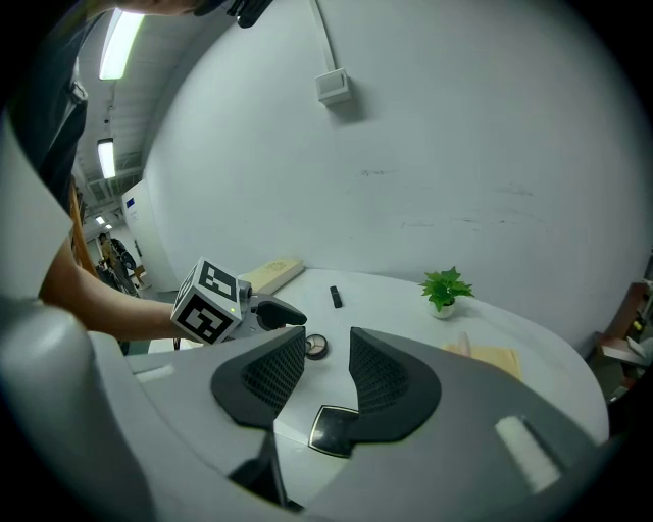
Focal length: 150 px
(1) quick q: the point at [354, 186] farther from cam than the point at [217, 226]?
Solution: no
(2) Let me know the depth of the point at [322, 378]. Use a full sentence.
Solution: The camera sees the point at [322, 378] at a depth of 22.2 cm.
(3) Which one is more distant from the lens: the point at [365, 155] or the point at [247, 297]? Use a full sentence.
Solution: In this photo, of the point at [365, 155] and the point at [247, 297], the more distant one is the point at [365, 155].
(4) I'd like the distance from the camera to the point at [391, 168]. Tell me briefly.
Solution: The point at [391, 168] sits 36.1 cm from the camera.
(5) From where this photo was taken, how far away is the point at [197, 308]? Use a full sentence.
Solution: The z-distance from the camera to the point at [197, 308] is 13.3 cm.
